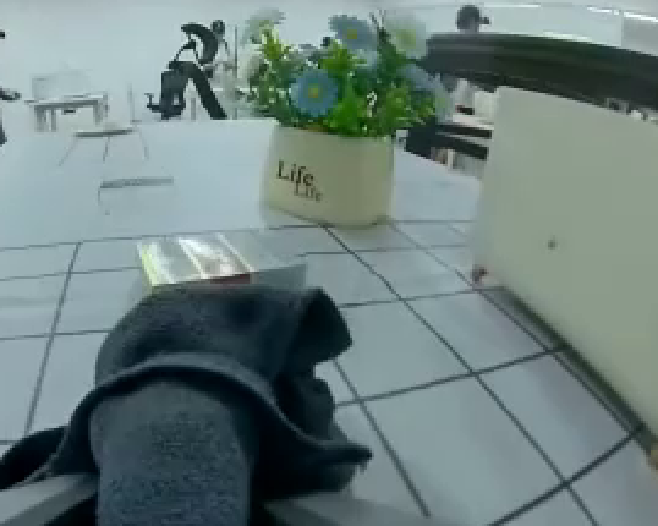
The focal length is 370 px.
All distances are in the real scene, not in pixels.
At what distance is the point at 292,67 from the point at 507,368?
0.263 meters

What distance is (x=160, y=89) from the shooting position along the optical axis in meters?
4.777

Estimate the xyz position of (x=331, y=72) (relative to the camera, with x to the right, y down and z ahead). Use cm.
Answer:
(0.8, -13.9, 26.9)

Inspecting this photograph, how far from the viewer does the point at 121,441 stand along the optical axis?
0.222ft

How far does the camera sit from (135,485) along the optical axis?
0.201 ft

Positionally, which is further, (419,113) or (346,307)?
(419,113)

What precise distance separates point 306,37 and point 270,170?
6.151 m

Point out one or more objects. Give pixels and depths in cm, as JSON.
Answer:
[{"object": "dark cloth", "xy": [194, 400], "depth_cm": 8.0}]

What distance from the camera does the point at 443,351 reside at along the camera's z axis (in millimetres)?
199

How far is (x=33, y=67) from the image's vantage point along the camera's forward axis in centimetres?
367.3

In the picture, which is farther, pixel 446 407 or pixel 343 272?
pixel 343 272

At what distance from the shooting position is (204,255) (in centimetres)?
19.4

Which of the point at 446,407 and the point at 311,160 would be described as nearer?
the point at 446,407

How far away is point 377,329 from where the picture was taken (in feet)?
0.669

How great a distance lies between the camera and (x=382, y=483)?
0.398 ft

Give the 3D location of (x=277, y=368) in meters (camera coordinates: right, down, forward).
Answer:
(-0.014, 0.031, 0.107)

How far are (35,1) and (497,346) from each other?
6158mm

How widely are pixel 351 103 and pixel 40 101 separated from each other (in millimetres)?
3319
